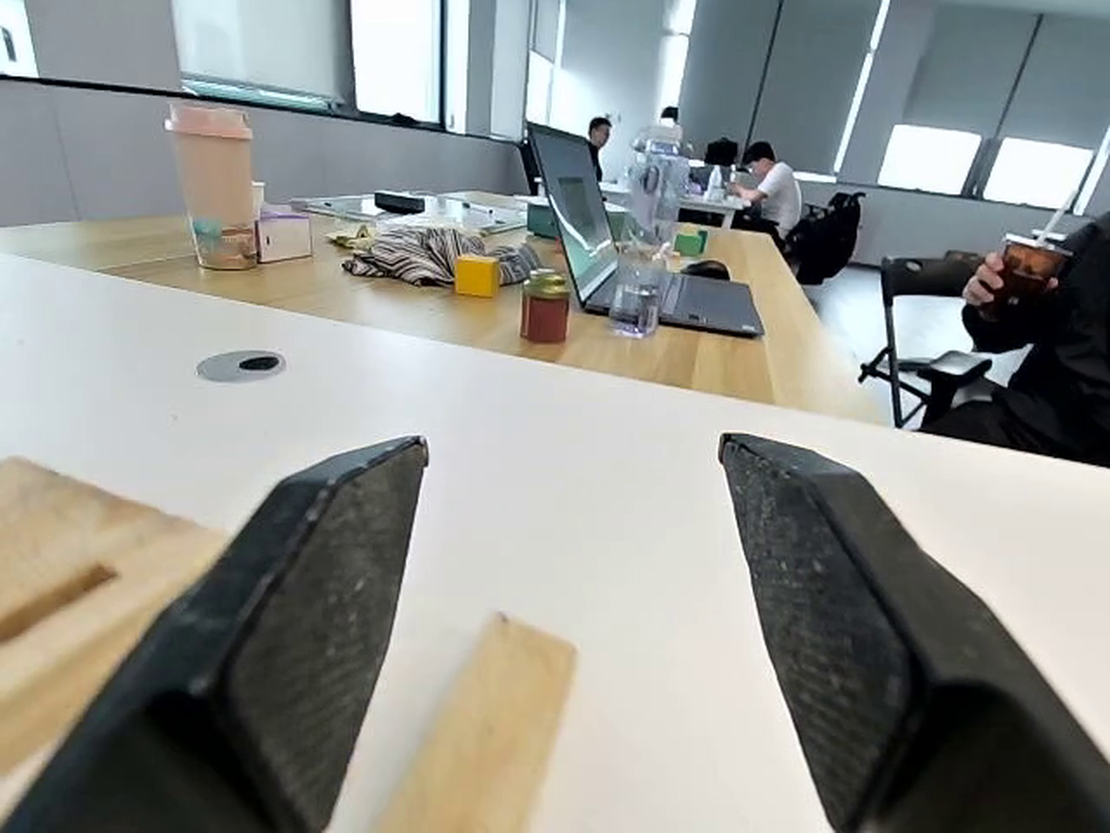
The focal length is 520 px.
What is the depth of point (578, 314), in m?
0.69
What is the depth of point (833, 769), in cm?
6.5
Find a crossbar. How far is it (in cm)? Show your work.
Location: (477, 728)
Edges: (433, 718), (544, 777)
Size in pixels = √((544 − 433)² + (777 − 718)²) = 126 px
Physical size ≈ 3.4 cm
Depth = focal length × physical size / size in pixels = 520 × 3.4 / 126 = 14.0 cm
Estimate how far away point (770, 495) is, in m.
0.08
